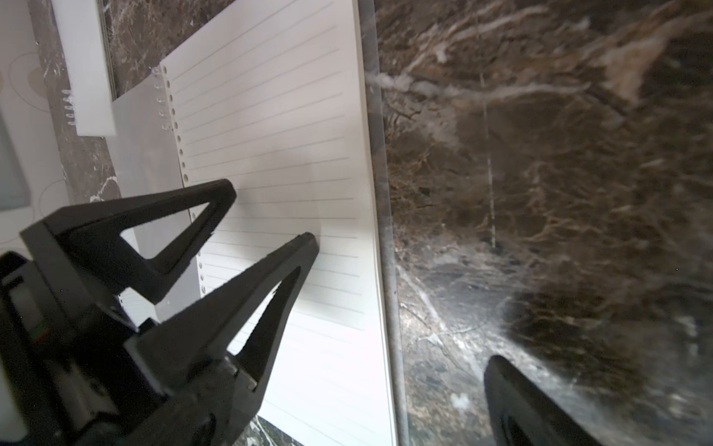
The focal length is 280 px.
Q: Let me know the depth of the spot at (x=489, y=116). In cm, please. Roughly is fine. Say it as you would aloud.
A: ten centimetres
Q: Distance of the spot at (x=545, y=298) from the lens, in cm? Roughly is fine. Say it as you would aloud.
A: ten centimetres
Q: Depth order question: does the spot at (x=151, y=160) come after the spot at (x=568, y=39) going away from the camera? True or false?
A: true
